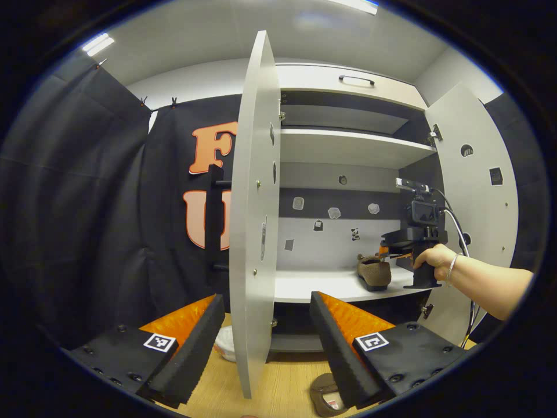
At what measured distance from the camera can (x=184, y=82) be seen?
959 millimetres

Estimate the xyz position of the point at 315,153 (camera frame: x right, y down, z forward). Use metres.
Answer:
(0.122, -0.203, 0.568)

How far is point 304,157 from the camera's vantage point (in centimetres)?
61.4

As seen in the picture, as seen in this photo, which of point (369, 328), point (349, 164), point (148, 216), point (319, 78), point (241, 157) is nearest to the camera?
point (369, 328)

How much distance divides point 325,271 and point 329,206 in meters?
0.265

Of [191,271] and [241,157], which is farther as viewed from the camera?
[191,271]

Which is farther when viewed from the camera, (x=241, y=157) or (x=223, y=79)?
(x=223, y=79)

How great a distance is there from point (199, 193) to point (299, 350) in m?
0.879

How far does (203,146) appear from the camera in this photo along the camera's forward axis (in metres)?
0.898

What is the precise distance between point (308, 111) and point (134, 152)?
991 mm

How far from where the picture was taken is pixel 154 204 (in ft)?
2.877

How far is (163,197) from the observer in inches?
35.29

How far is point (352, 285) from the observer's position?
0.444 m

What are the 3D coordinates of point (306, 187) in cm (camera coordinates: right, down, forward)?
(10.0, -8.7, 66.2)

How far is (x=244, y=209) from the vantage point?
145mm

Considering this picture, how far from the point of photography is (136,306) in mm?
658

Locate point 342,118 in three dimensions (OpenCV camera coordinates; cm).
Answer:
(24.0, -38.1, 58.6)

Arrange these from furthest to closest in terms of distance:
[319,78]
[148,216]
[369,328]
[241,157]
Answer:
[148,216] > [319,78] > [241,157] > [369,328]

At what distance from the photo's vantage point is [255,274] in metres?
0.175

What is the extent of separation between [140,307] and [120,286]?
180mm

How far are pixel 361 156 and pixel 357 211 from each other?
232mm

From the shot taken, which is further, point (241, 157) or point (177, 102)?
point (177, 102)

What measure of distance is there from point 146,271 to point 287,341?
856 mm
